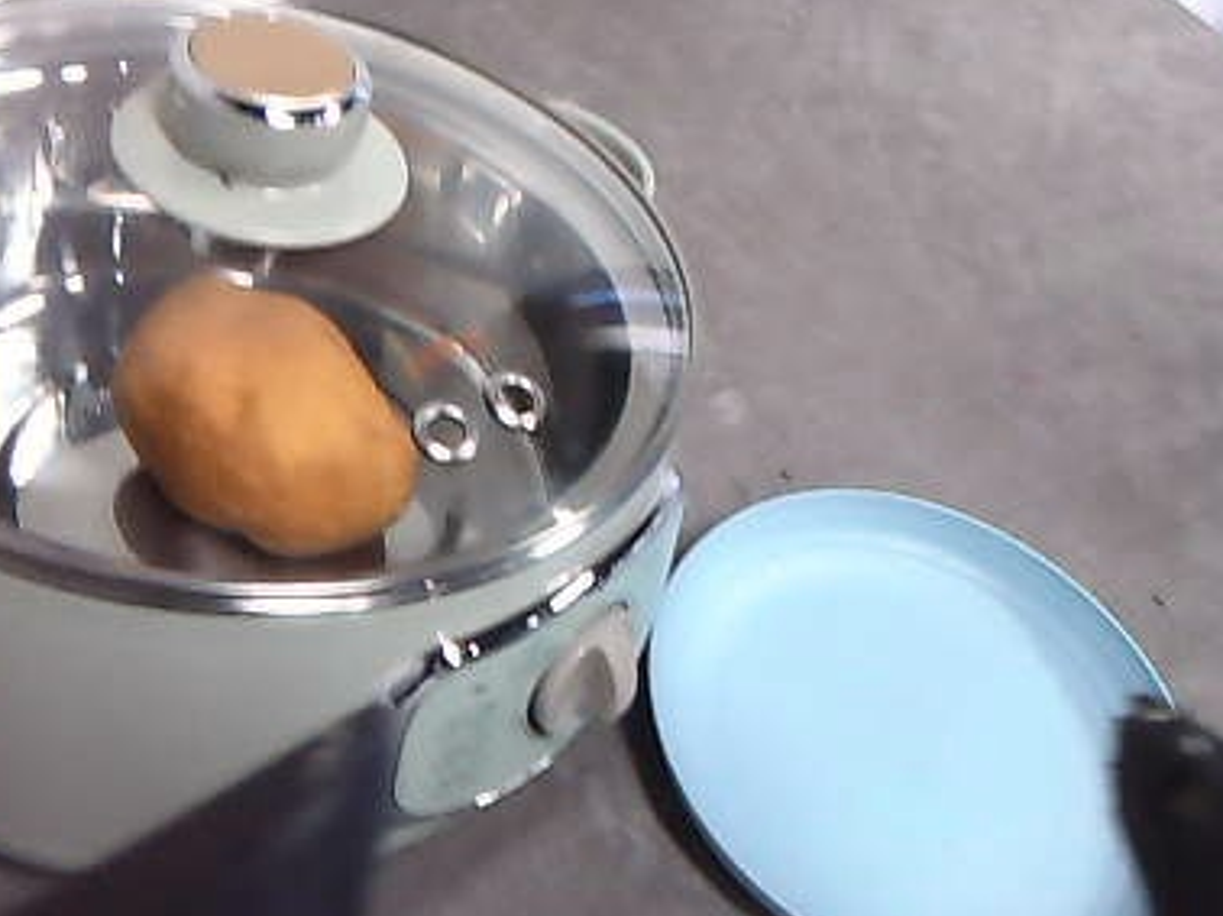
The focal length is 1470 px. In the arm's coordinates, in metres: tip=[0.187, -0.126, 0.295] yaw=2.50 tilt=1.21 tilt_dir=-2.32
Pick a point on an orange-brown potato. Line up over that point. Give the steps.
Orange-brown potato: at (266, 419)
Spot straight below the gripper: below the picture
Gap right in the picture ≈ -0.084 m
Gap up in the picture ≈ 0.217 m
Picture right, in the arm's axes = (cos(yaw), sin(yaw)) = (cos(2.50), sin(2.50)) = (-0.801, 0.598)
Picture up, in the arm's axes = (-sin(yaw), cos(yaw)) = (-0.598, -0.801)
Move = gap right * picture right + gap up * picture up = -0.084 * (-0.801, 0.598) + 0.217 * (-0.598, -0.801) = (-0.062, -0.224) m
New position = tip + move = (0.187, -0.126) + (-0.062, -0.224) = (0.125, -0.350) m
Length of the move = sqrt((-0.062)^2 + (-0.224)^2) = 0.232 m
Lined up already (within 0.02 m)? 0.232 >= 0.02, so no
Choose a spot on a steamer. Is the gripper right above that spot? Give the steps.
Steamer: at (27, 710)
Spot straight below the gripper: below the picture
Gap right in the picture ≈ -0.113 m
Gap up in the picture ≈ 0.126 m
Picture right, in the arm's axes = (cos(yaw), sin(yaw)) = (cos(2.50), sin(2.50)) = (-0.801, 0.598)
Picture up, in the arm's axes = (-sin(yaw), cos(yaw)) = (-0.598, -0.801)
Move = gap right * picture right + gap up * picture up = -0.113 * (-0.801, 0.598) + 0.126 * (-0.598, -0.801) = (0.015, -0.168) m
New position = tip + move = (0.187, -0.126) + (0.015, -0.168) = (0.202, -0.294) m
Length of the move = sqrt(0.015^2 + (-0.168)^2) = 0.169 m
Lined up (within 0.02 m)? 0.169 >= 0.02, so no
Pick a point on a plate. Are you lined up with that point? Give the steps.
Plate: at (946, 613)
Spot straight below the gripper: below the picture
Gap right in the picture ≈ 0.153 m
Gap up in the picture ≈ 0.289 m
Picture right, in the arm's axes = (cos(yaw), sin(yaw)) = (cos(2.50), sin(2.50)) = (-0.801, 0.598)
Picture up, in the arm's axes = (-sin(yaw), cos(yaw)) = (-0.598, -0.801)
Move = gap right * picture right + gap up * picture up = 0.153 * (-0.801, 0.598) + 0.289 * (-0.598, -0.801) = (-0.295, -0.140) m
New position = tip + move = (0.187, -0.126) + (-0.295, -0.140) = (-0.108, -0.266) m
Length of the move = sqrt((-0.295)^2 + (-0.140)^2) = 0.327 m
Lined up (within 0.02 m)? 0.327 >= 0.02, so no
